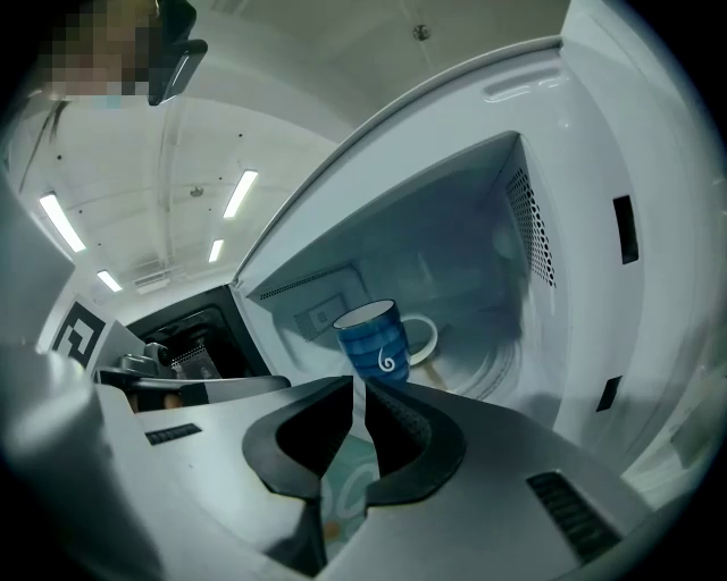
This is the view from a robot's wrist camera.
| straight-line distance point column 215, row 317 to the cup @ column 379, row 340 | 21.0 centimeters |
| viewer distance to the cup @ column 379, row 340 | 15.9 centimeters |
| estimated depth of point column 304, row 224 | 9.8 centimeters |
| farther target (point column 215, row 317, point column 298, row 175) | point column 298, row 175 |
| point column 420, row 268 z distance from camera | 32.6 centimeters |
